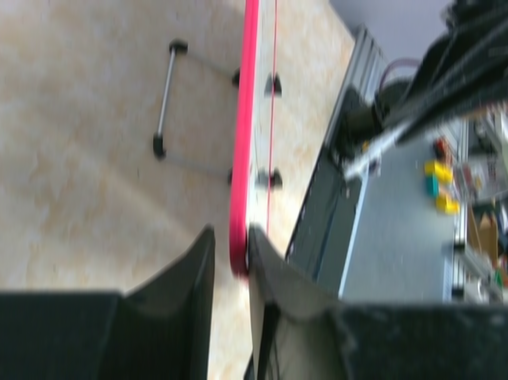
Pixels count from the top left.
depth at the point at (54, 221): 28.9 cm
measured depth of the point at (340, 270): 54.9 cm
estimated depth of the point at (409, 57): 84.0 cm
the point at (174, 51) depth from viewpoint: 41.5 cm
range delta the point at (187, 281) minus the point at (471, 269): -81.4 cm
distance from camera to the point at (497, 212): 117.4 cm
